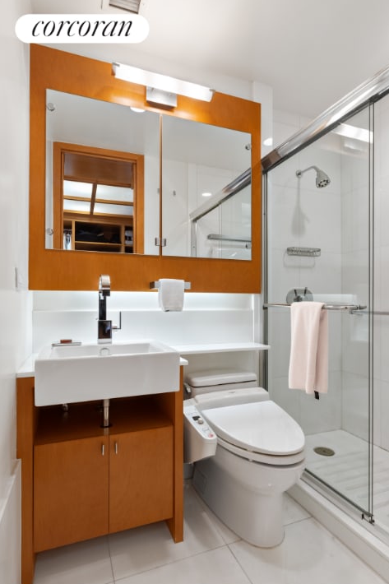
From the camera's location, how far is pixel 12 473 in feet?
3.54

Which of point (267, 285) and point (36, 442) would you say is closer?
point (36, 442)

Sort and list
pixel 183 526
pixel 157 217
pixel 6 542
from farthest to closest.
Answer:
pixel 157 217 → pixel 183 526 → pixel 6 542

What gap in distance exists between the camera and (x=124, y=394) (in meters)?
1.22

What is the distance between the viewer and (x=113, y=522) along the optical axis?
1287mm

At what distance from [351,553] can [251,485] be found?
51 cm

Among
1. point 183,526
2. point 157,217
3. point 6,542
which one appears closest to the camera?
point 6,542

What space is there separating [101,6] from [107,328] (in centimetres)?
156

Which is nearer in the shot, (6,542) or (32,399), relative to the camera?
(6,542)

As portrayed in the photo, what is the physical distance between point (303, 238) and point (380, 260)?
598 mm

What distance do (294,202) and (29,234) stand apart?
1.48 m

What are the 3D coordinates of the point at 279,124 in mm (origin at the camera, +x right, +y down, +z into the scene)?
(613, -1209, 2368)

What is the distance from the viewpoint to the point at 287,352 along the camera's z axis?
1904 millimetres

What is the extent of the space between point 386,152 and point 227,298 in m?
1.32

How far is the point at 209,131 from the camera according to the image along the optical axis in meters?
1.99

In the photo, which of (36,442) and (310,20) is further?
(310,20)

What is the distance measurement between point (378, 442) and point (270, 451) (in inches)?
45.2

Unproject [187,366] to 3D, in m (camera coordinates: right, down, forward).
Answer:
(-0.04, 0.43, 1.87)

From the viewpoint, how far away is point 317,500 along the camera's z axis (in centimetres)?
152

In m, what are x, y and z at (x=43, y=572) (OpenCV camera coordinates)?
(-0.58, 1.09, 1.22)

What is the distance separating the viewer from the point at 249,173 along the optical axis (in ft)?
6.82

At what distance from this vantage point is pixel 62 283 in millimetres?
1649

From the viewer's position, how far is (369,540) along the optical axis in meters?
1.25
